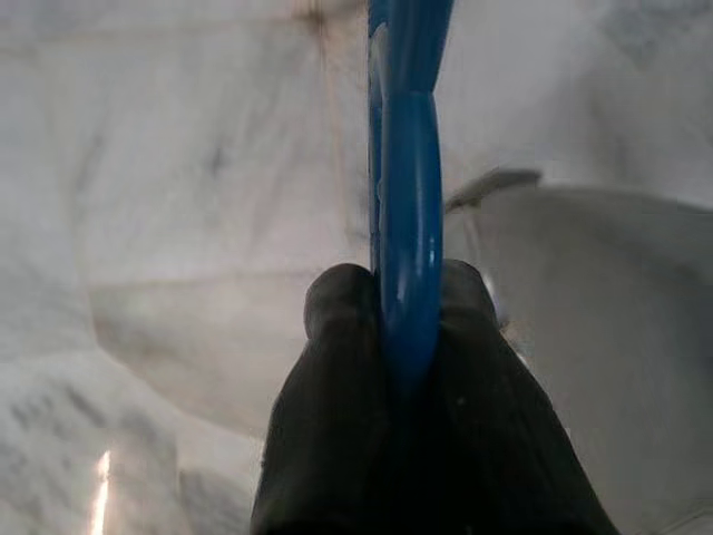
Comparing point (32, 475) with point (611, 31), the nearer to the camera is point (611, 31).
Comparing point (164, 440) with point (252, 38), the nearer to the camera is point (252, 38).
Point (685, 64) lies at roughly 511 millimetres from the camera.
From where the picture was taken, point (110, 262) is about 580 millimetres away.
